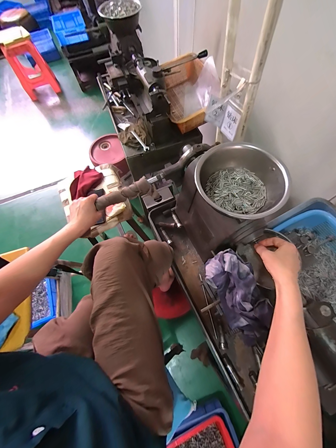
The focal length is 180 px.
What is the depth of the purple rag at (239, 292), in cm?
38.3
